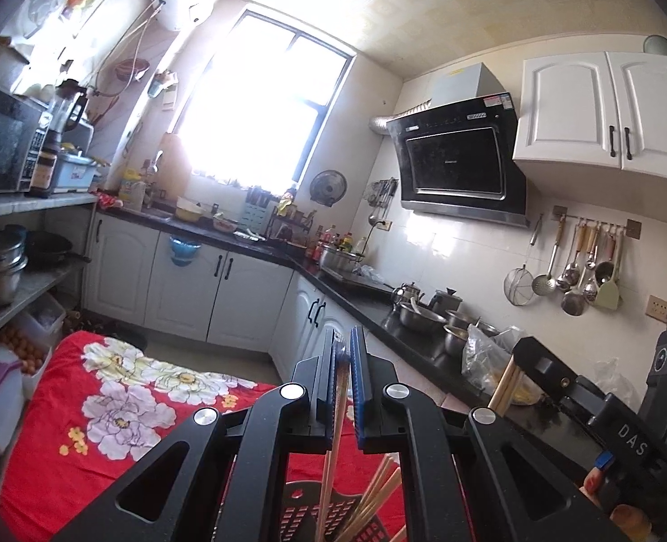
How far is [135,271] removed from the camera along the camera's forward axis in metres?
1.249

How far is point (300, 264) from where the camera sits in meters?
1.580

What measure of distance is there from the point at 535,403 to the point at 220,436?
0.783 metres

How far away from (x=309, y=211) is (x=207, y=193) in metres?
0.804

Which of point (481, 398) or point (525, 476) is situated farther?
point (481, 398)

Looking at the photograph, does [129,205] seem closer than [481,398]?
No

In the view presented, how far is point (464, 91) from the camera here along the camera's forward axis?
1080 millimetres

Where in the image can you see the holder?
(340, 526)

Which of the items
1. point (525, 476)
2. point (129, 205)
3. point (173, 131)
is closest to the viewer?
point (525, 476)

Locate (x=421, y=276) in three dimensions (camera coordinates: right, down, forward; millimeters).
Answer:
(504, 29, 1539)

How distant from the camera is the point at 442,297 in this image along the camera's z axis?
1.178 metres

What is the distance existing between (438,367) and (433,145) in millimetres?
1182

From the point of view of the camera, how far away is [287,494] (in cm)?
19.5

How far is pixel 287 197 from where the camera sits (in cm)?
206.6

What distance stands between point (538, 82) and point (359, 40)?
5.889ft

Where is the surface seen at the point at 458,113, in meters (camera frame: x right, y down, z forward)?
(0.580, -0.743, 1.051)

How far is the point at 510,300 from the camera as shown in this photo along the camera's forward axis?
100.2 centimetres

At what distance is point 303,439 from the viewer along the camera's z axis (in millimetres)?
63
